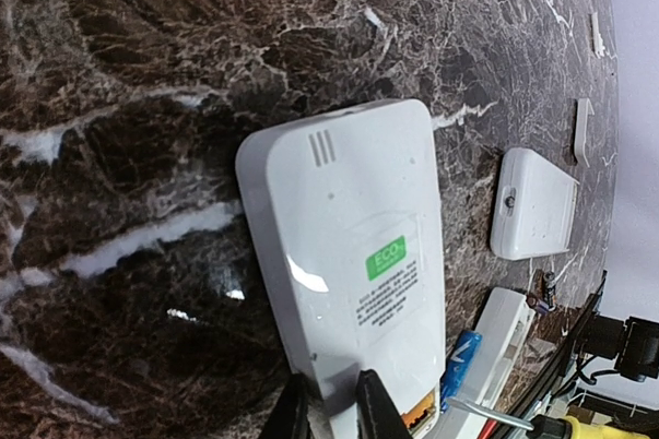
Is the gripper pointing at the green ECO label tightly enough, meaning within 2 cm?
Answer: nope
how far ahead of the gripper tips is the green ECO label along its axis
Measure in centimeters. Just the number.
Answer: 1.6
